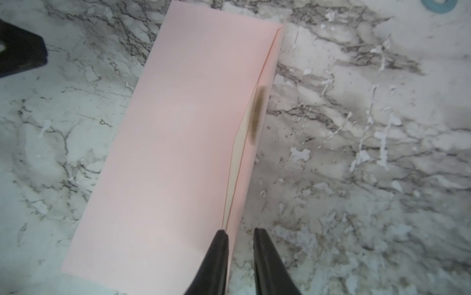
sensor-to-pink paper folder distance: 12.3 centimeters.
